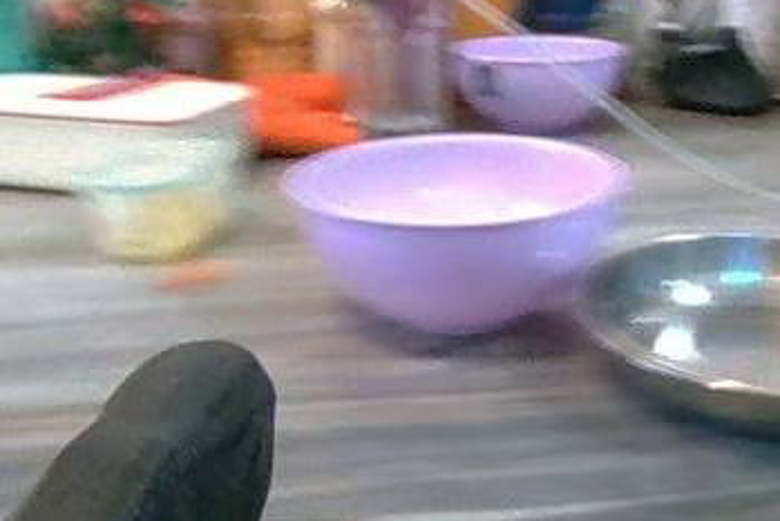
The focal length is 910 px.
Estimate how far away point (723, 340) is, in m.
0.376
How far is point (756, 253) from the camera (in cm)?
40.6
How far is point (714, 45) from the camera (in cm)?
78.3
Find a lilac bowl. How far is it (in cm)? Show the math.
Pixel: (452, 233)
Opposite edges: (307, 234), (604, 234)
Size in the image = 604 − 307 = 297 px
Actual size ≈ 12.1 cm
Depth = focal length × actual size ÷ size in the image = 910 × 12.1 ÷ 297 = 37.1 cm
